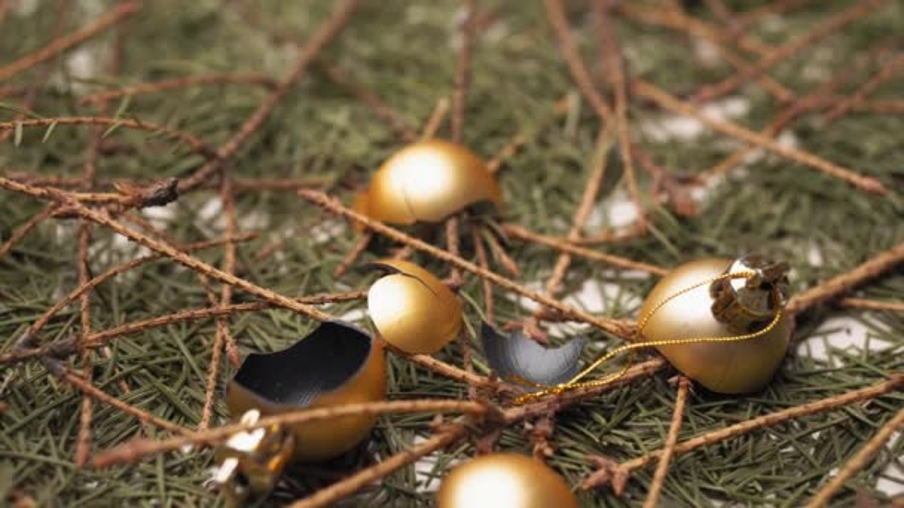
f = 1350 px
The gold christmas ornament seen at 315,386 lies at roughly 48 cm from the camera.
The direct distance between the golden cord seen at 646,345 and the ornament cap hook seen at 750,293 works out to 4 cm.
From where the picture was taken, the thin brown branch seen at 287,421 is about 42 cm away.
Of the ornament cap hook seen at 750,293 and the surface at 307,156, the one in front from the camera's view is the ornament cap hook seen at 750,293.
